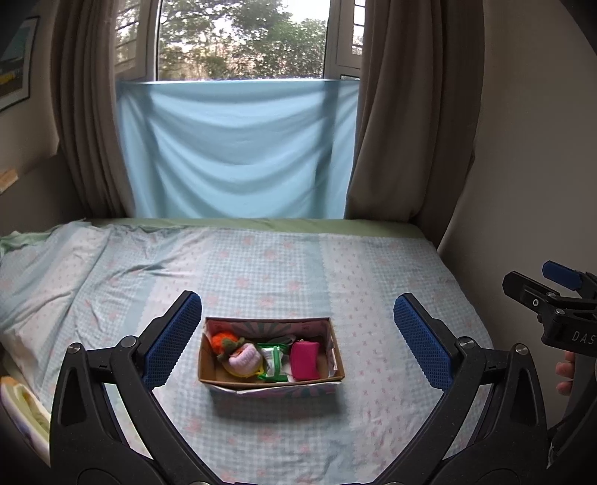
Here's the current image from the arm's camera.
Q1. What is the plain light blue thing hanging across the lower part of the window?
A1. It is a sheet of light blue cloth covering the lower part of the window.

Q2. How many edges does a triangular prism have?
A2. Nine edges

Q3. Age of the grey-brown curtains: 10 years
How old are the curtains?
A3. The curtains are 10 years old.

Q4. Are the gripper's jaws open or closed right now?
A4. The gripper is open, with a wide gap between its jaws.

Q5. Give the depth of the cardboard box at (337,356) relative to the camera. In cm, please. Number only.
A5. 45.9

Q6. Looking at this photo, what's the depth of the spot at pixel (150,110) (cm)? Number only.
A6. 87.2

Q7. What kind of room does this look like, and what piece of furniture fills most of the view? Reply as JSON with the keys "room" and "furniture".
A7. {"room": "bedroom", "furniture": "bed"}

